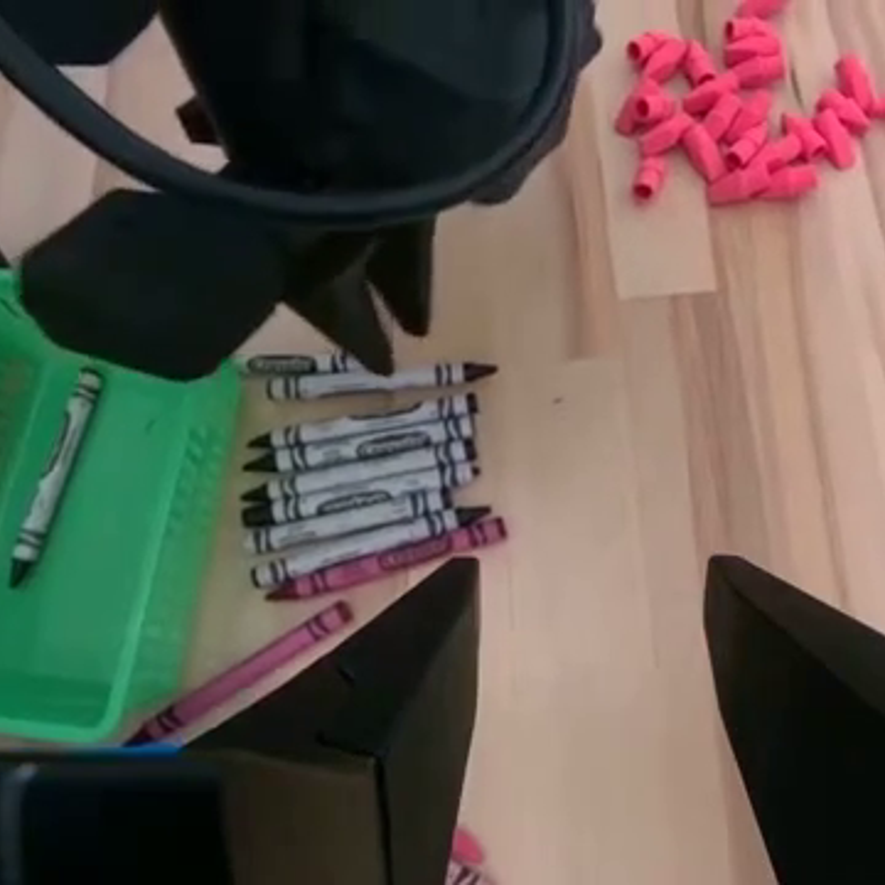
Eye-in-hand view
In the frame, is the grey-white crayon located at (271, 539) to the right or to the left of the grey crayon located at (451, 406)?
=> Left.
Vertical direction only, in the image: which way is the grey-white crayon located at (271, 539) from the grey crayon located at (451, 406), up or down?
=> Down.
